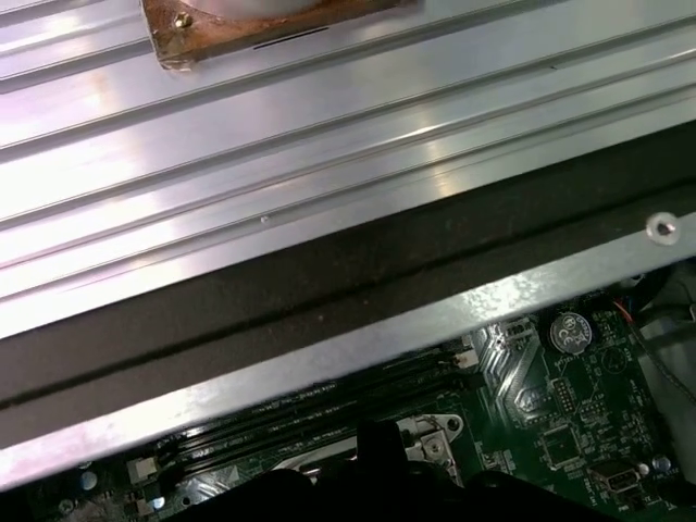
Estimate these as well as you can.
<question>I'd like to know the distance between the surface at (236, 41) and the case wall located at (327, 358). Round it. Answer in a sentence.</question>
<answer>The actual distance between the surface at (236, 41) and the case wall located at (327, 358) is close to 24 cm.</answer>
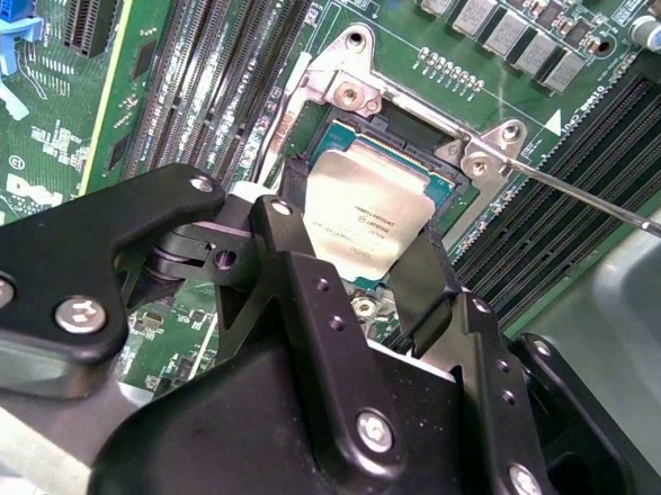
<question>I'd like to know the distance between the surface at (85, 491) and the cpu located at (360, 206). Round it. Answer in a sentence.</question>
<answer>The actual distance between the surface at (85, 491) and the cpu located at (360, 206) is close to 11 cm.</answer>
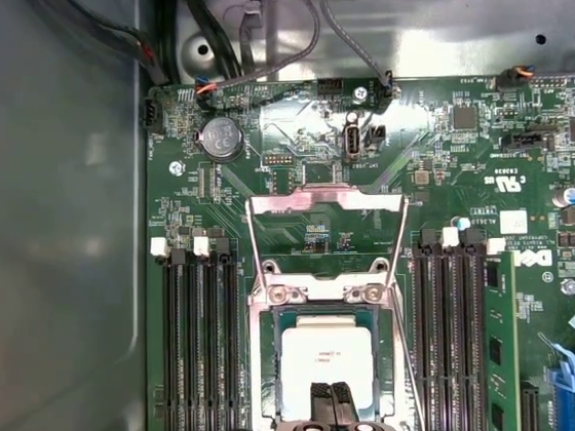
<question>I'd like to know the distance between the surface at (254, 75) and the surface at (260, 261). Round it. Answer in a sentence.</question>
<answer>The actual distance between the surface at (254, 75) and the surface at (260, 261) is close to 9 cm.</answer>
